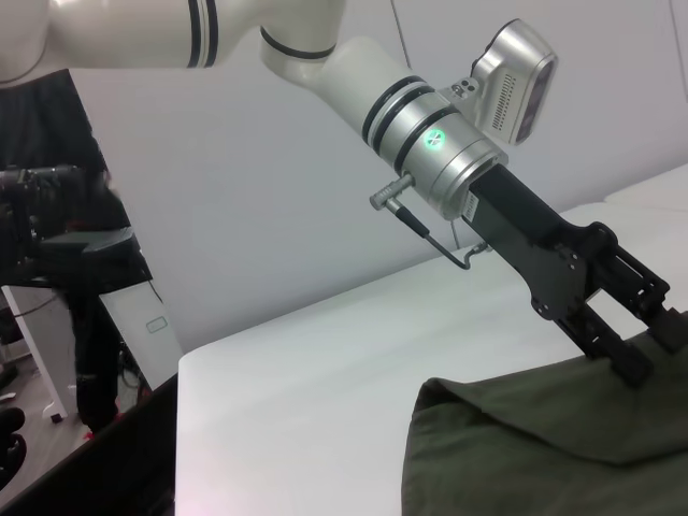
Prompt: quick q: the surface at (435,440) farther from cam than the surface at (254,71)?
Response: Nope

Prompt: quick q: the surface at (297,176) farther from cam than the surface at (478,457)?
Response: Yep

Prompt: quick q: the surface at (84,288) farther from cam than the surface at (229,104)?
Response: Yep

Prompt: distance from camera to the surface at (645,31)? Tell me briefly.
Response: I'd estimate 92.2 cm.

